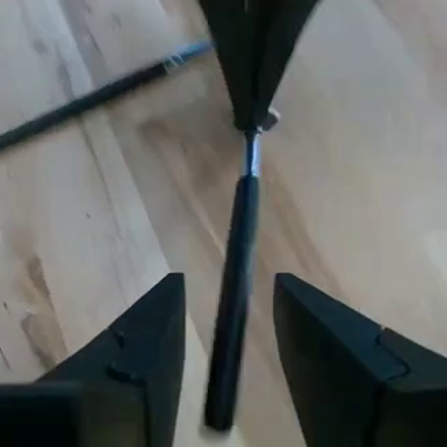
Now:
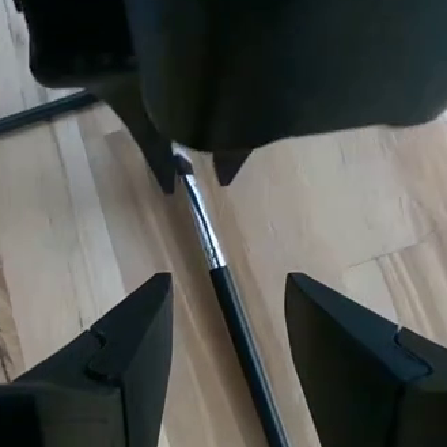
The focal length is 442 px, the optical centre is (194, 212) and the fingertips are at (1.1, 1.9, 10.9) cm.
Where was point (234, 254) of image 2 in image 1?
[293, 233]
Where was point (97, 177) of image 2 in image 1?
[133, 168]
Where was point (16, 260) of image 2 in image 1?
[57, 262]
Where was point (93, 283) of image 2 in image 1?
[139, 278]
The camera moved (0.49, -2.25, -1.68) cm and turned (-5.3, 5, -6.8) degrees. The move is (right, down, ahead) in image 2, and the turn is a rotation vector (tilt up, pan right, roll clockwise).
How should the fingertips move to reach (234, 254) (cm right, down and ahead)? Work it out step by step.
Match in image 1: (293, 233)
Lens distortion: small
With the camera's turn undone = (293, 233) rotated by (5.3, -5, 6.8) degrees = (252, 201)
Disparity in y = 201 - 254 = -53 px
Pixels from centre = 201 - 212 = -11 px
Depth = (focal length · move down - pixels from centre · move ahead) / disparity = (442 · (-2.25) - (-11) · (-1.68)) / (-53) = (-994.5 - 18.48) / (-53) = -1012.98 / (-53) = 19.1 cm
Right of the camera = (x - centre x) · depth / focal length = (234 - 194) · 19.1 / 442 = 1.7 cm
Down from the camera = (y - centre y) · depth / focal length = (254 - 212) · 19.1 / 442 = 1.8 cm
From the fingertips = (right, down, depth) - fingertips = (1.7, 1.8, 19.1) - (1.1, 1.9, 10.9) = (0.6, -0.1, 8.2) cm
Between the fingers? no
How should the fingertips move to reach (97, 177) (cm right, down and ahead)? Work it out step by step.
Match in image 1: (133, 168)
Lens distortion: small
With the camera's turn undone = (133, 168) rotated by (5.3, -5, 6.8) degrees = (100, 116)
Disparity in y = 116 - 177 = -61 px
Pixels from centre = 116 - 212 = -96 px
Depth = (focal length · move down - pixels from centre · move ahead) / disparity = (442 · (-2.25) - (-96) · (-1.68)) / (-61) = (-994.5 - 161.28) / (-61) = -1155.78 / (-61) = 18.9 cm
Right of the camera = (x - centre x) · depth / focal length = (97 - 194) · 18.9 / 442 = -4.1 cm
Down from the camera = (y - centre y) · depth / focal length = (177 - 212) · 18.9 / 442 = -1.5 cm
From the fingertips = (right, down, depth) - fingertips = (-4.1, -1.5, 18.9) - (1.1, 1.9, 10.9) = (-5.2, -3.4, 8.0) cm
Between the fingers? no
